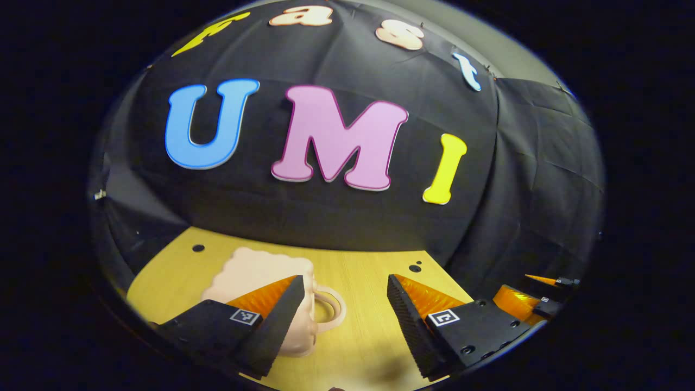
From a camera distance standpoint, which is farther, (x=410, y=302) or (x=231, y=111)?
(x=231, y=111)

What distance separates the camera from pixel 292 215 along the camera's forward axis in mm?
553

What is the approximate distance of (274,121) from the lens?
39.2 centimetres

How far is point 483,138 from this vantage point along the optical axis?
1.900ft

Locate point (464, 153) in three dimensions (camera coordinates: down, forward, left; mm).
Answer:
(-210, 581, -456)

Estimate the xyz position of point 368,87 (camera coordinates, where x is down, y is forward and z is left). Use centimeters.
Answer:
(-36.4, 40.8, -5.0)

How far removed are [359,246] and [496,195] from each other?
727 millimetres

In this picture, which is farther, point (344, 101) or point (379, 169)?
point (379, 169)

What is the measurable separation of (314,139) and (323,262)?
0.477 metres

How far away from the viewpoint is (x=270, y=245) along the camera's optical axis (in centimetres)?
63.8

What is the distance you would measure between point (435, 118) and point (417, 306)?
622 mm

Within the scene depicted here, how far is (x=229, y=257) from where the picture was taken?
0.497 meters

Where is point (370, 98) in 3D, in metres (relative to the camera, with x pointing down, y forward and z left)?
(-0.327, 0.422, -0.054)

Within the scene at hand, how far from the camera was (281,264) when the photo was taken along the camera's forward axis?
0.342 m

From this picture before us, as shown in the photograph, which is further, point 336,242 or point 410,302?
point 336,242

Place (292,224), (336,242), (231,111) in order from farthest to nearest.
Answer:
(336,242) → (292,224) → (231,111)

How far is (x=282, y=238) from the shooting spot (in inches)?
24.13

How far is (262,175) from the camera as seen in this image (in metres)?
0.453

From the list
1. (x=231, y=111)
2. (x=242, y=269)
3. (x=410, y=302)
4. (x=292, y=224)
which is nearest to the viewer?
(x=410, y=302)

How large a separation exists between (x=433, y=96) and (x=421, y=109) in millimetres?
94

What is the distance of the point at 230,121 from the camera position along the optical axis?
35.0 cm

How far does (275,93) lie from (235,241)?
0.640 meters

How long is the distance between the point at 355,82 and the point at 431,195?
520 mm
